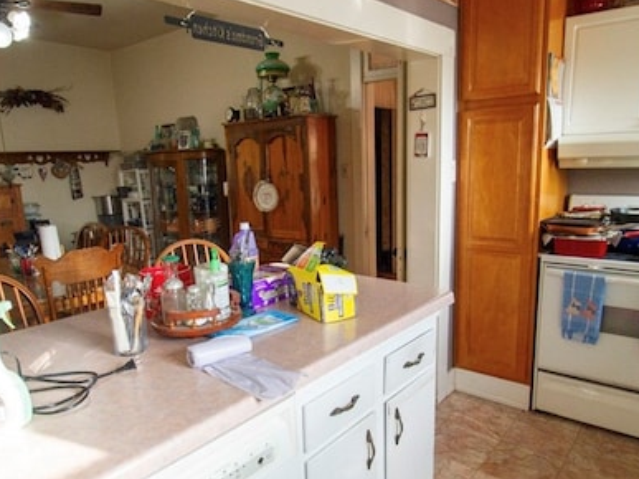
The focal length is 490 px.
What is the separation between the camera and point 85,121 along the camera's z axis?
5.13 meters

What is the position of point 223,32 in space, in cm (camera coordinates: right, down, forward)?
(-32, -69, 165)

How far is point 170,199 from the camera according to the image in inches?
177

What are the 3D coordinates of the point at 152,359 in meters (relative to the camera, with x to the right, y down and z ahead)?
(-0.45, 0.32, 1.29)

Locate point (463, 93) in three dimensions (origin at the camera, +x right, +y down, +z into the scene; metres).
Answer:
(0.80, -0.81, 2.77)

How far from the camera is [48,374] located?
47.9 inches

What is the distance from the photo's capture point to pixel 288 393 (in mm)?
1113

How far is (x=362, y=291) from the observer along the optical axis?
6.07 ft

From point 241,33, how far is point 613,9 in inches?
84.5

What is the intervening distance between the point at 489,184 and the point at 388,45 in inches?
38.8

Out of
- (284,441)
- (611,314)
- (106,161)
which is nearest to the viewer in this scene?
(284,441)

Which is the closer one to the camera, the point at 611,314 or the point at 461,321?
the point at 611,314

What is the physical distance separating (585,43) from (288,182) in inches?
74.3

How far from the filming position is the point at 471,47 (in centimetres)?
272

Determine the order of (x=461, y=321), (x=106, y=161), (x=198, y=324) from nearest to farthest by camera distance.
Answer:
(x=198, y=324), (x=461, y=321), (x=106, y=161)

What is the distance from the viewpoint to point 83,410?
1.03 metres

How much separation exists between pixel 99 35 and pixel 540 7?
152 inches

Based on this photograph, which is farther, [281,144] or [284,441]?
[281,144]

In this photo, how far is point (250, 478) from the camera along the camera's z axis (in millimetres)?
1098

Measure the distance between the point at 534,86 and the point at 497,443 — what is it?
1845 millimetres

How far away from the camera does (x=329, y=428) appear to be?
1.33 metres

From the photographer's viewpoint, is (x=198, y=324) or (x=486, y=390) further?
(x=486, y=390)

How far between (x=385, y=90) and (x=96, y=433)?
3054 millimetres
